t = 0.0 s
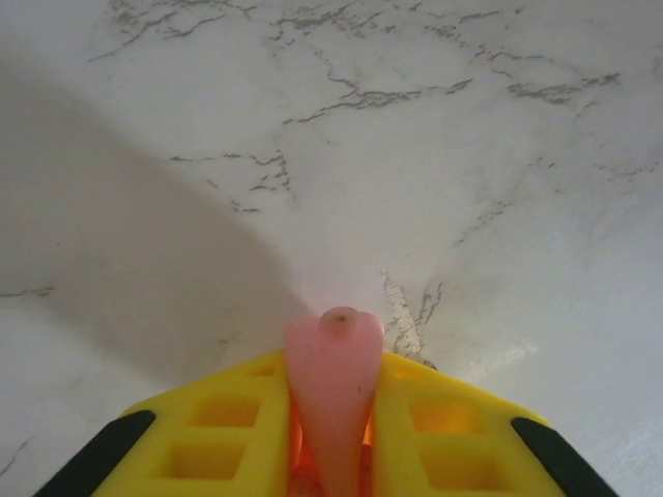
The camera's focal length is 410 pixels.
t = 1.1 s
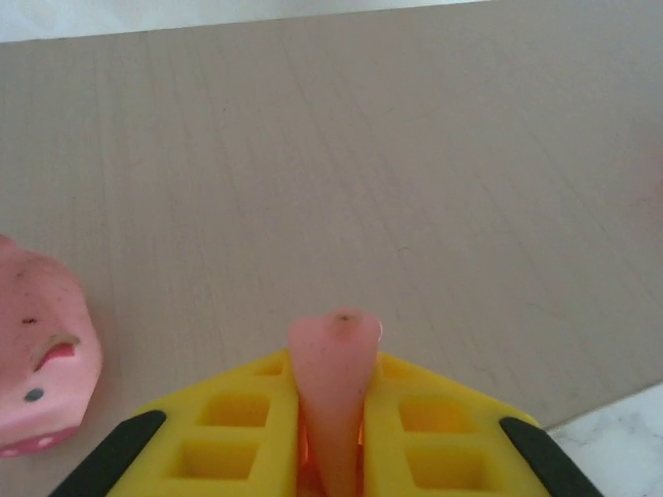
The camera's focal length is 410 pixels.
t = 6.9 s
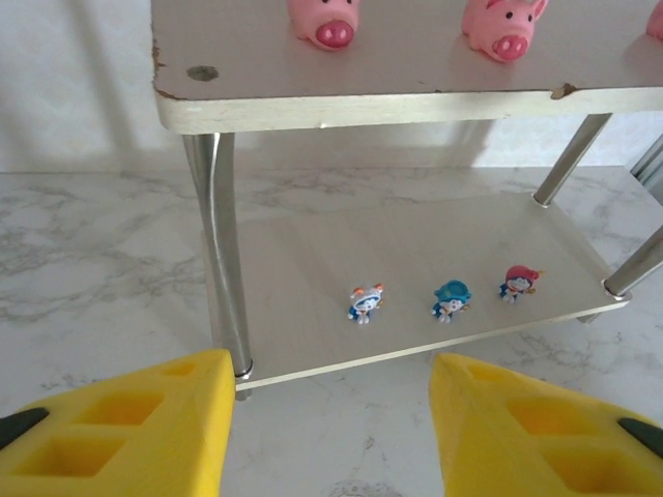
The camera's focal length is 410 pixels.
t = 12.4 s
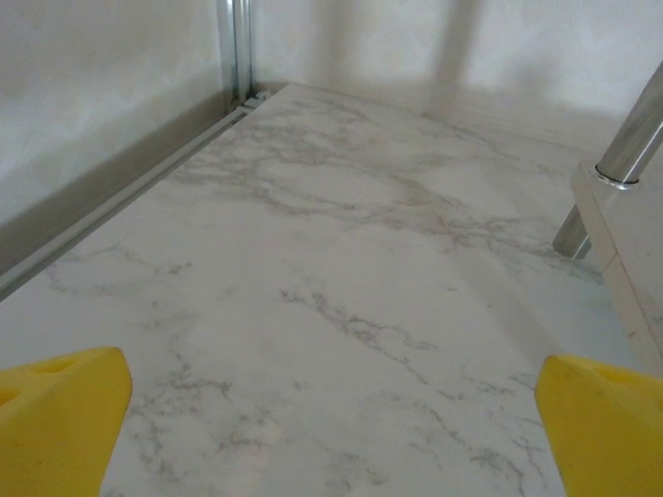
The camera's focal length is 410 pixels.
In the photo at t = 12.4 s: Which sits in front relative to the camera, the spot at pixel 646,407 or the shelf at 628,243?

Weighing the spot at pixel 646,407 against the shelf at 628,243 for camera distance, the nearer is the spot at pixel 646,407.

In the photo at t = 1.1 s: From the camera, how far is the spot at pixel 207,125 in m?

The distance between the lens and the spot at pixel 207,125 is 0.153 m.

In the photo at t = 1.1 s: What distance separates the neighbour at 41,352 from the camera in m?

The estimated depth of the neighbour at 41,352 from the camera is 0.085 m.

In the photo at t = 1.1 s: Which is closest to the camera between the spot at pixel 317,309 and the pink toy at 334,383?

Weighing the spot at pixel 317,309 against the pink toy at 334,383 for camera distance, the nearer is the pink toy at 334,383.

